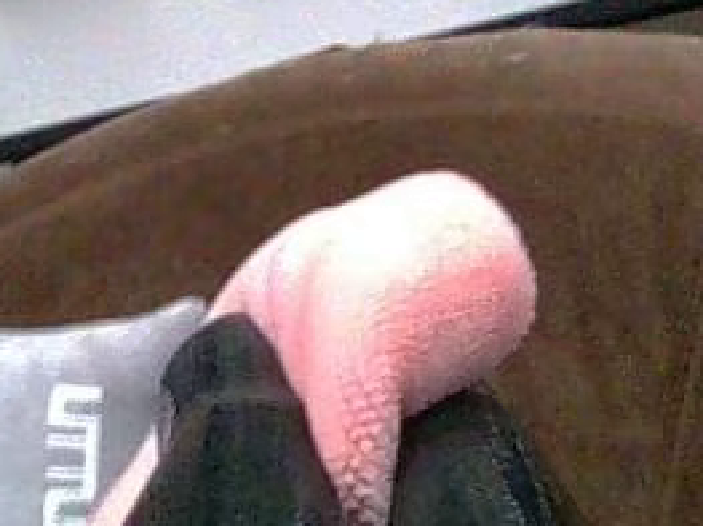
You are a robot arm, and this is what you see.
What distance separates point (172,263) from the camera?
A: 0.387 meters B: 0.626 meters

B

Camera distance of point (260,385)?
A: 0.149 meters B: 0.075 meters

B

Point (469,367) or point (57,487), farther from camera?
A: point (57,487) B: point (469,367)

A

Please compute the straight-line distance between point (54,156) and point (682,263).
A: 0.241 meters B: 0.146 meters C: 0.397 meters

C

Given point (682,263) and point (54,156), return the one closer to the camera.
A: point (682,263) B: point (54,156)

A

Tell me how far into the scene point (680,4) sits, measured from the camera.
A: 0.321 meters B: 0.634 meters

B

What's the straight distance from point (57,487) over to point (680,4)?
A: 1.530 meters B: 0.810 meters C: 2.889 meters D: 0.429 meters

D

